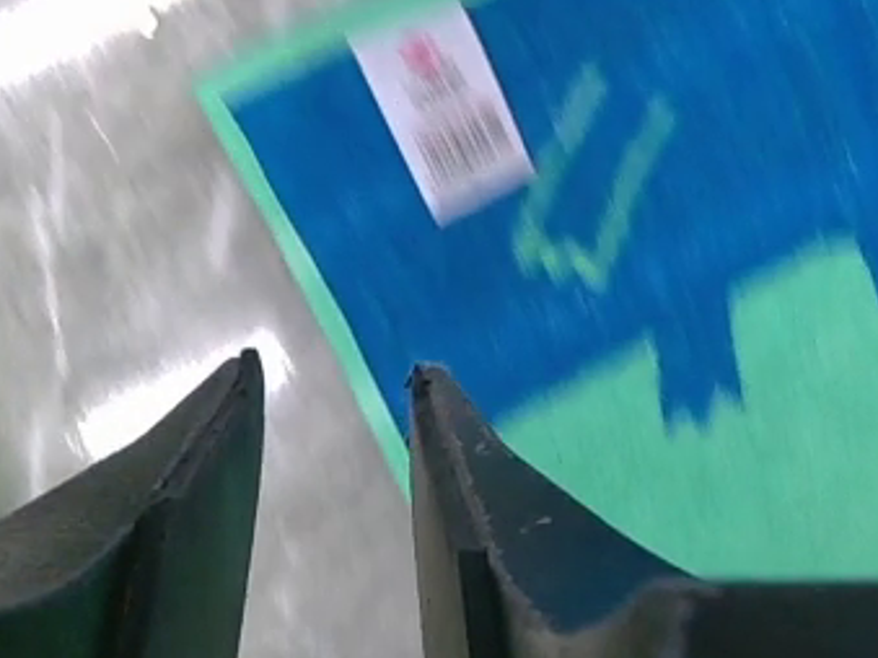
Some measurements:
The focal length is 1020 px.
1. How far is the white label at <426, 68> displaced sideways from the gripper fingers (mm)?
18 right
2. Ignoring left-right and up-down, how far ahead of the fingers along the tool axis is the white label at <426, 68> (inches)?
5.0
